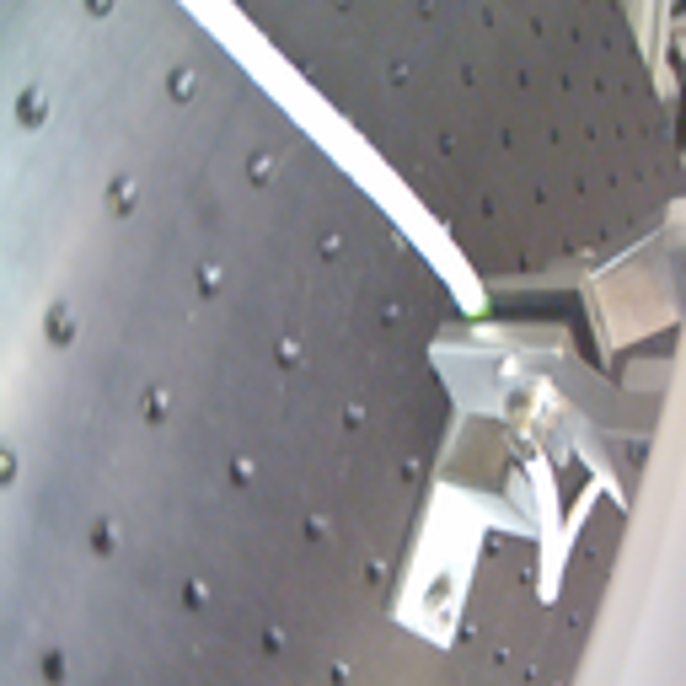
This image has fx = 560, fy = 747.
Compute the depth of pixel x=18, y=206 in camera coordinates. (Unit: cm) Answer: About 9.8 centimeters.
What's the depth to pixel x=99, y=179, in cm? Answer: About 10.8 centimeters.
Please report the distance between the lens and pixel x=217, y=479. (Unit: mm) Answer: About 124 millimeters.
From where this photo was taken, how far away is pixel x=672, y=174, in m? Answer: About 0.298 meters.
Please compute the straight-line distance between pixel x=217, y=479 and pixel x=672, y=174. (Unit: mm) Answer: About 306 millimeters.
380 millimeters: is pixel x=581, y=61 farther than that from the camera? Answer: No.
